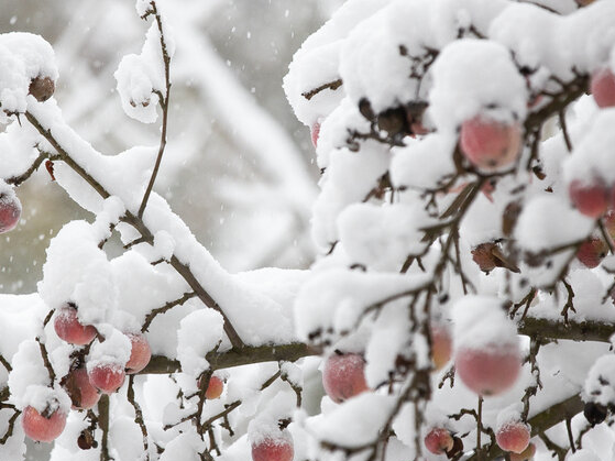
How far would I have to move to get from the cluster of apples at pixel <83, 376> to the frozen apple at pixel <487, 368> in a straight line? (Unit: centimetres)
39.2 centimetres
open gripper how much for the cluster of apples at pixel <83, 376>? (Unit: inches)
2.6 inches
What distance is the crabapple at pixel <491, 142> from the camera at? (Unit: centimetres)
56.5 centimetres
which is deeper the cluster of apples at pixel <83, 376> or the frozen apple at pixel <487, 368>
The cluster of apples
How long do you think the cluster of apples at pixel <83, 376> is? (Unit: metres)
0.105 metres
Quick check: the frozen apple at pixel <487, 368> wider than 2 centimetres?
Yes
